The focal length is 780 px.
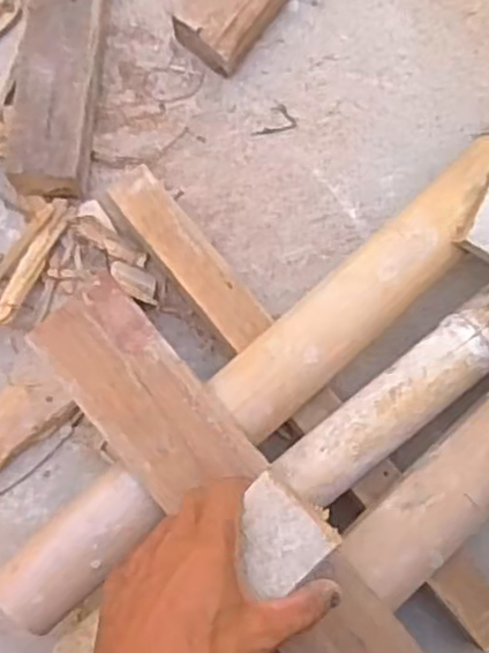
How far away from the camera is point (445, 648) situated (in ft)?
2.098

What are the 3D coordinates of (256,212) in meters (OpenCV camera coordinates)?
(0.012, -0.101, 0.723)

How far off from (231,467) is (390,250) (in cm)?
20.0

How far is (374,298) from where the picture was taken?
57.6cm

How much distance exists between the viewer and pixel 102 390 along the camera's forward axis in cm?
55.6

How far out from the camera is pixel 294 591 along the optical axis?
444mm

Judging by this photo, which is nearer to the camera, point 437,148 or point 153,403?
point 153,403

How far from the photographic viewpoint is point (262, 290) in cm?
71.1

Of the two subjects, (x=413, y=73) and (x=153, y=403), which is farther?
(x=413, y=73)

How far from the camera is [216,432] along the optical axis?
54.5cm

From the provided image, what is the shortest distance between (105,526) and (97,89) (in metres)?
0.394

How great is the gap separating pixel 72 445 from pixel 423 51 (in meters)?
0.479

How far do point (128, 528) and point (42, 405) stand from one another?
17.0 cm

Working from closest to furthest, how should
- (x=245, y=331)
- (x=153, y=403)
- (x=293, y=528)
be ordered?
1. (x=293, y=528)
2. (x=153, y=403)
3. (x=245, y=331)

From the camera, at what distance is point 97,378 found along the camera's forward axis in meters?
0.558

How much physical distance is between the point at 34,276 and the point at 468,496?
0.406 meters

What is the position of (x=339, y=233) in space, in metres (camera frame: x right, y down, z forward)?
(0.087, -0.083, 0.714)

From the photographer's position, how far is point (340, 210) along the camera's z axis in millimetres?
716

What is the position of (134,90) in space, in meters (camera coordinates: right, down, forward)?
(-0.097, -0.209, 0.743)

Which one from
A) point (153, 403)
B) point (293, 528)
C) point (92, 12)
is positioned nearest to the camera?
point (293, 528)

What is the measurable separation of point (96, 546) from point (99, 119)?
1.276 feet

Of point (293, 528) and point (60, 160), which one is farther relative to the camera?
point (60, 160)

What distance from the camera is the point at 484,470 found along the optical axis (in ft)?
1.777
